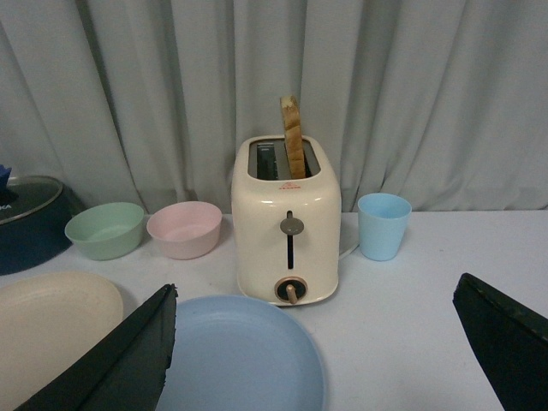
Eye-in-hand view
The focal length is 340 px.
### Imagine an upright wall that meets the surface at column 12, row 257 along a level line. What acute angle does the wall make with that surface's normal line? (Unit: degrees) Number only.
82

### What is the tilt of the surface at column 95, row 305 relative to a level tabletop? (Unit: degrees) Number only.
23

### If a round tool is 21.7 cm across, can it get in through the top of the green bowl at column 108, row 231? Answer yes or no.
No

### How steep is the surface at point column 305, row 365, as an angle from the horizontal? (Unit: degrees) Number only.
33

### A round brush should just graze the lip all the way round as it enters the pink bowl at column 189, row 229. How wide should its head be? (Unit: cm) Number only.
10.9

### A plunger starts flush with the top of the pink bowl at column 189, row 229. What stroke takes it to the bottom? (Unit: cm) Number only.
4.3

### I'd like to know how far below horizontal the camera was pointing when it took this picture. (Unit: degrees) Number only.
31

